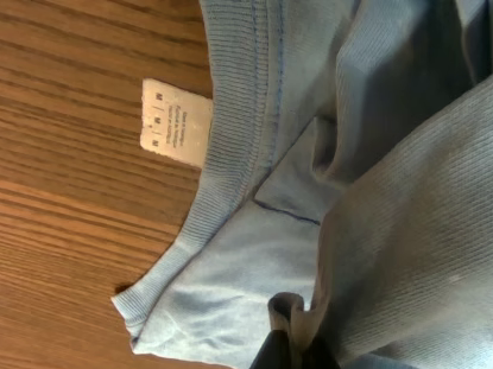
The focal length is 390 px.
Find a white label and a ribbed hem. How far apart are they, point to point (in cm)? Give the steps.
White label: at (176, 112), depth ≈ 12.6 cm
Ribbed hem: at (240, 152), depth ≈ 13.0 cm
Offset across the image ≈ 2.4 cm
Depth offset = 13.0 − 12.6 = 0.4 cm
Total distance = √(offset across the image² + depth offset²) = √(2.4² + 0.4²) = 2.4 cm
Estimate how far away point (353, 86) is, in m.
0.100
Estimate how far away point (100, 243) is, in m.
0.174
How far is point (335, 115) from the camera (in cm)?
11.2
